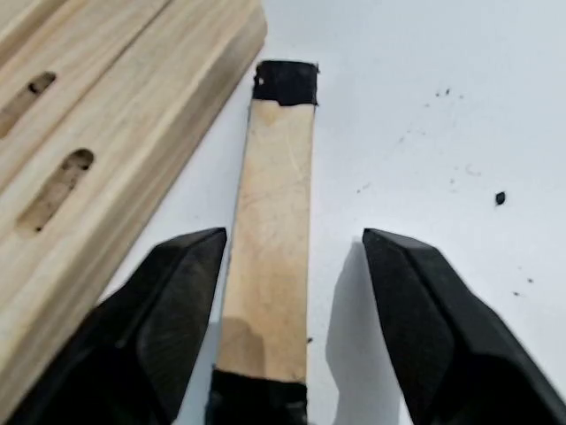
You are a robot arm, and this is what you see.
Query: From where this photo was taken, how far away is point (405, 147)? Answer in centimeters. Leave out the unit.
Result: 11.9
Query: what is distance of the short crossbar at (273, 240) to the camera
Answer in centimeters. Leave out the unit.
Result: 9.1
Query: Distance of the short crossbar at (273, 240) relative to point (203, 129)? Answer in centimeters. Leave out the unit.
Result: 6.6
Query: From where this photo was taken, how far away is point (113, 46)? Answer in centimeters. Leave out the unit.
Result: 11.1
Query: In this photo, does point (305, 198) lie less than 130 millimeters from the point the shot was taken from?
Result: Yep.
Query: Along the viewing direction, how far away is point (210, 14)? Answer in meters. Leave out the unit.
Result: 0.117
